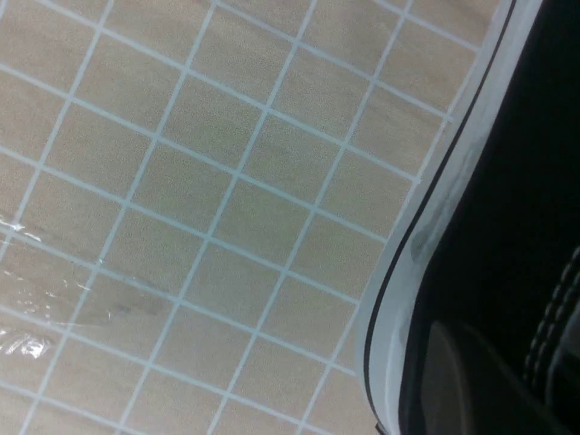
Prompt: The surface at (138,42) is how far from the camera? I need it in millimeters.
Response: 289

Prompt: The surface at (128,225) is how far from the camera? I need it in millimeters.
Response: 296

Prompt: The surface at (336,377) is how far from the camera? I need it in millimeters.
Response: 321

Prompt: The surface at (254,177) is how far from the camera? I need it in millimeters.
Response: 304

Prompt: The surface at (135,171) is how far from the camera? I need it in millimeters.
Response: 294

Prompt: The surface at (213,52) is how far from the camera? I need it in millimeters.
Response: 295

